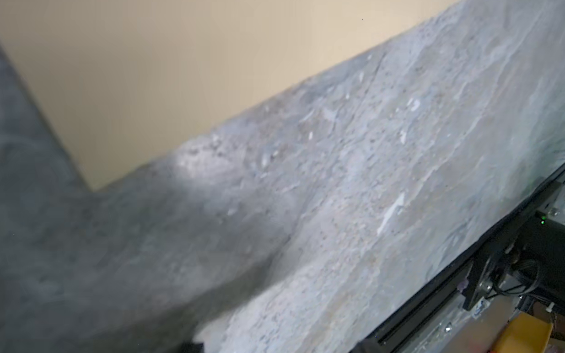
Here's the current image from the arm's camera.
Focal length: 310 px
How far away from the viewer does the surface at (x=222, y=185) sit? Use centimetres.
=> roughly 8.1 centimetres
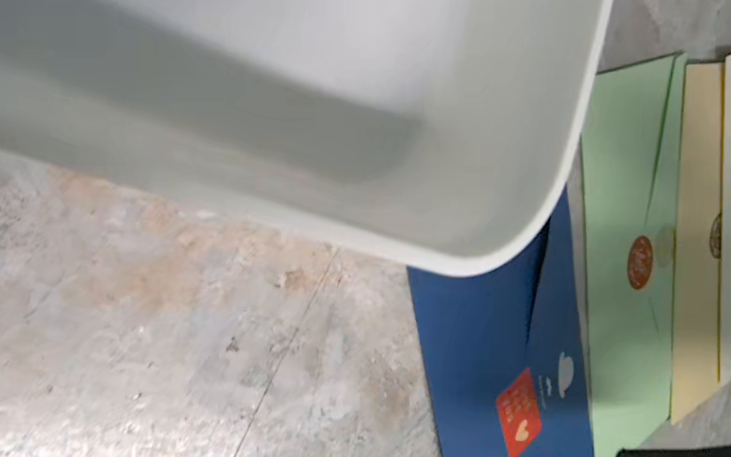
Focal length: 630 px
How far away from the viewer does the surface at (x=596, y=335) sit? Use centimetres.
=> roughly 36.4 centimetres
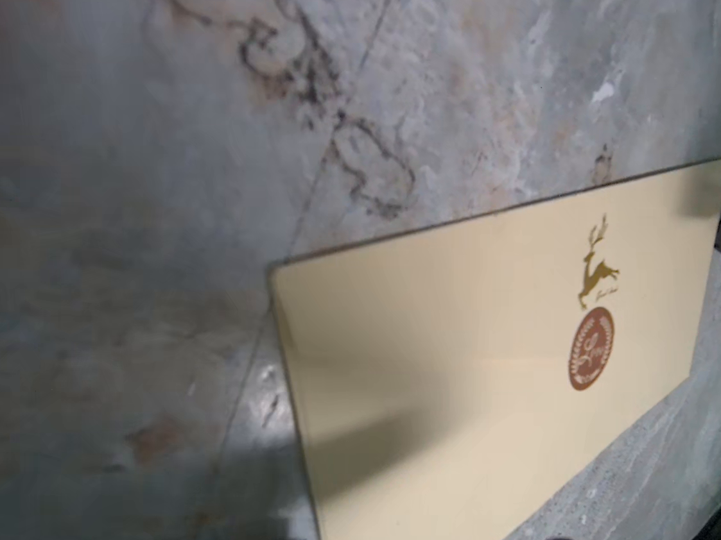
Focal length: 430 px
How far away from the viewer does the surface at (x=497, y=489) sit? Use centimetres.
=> roughly 13.6 centimetres
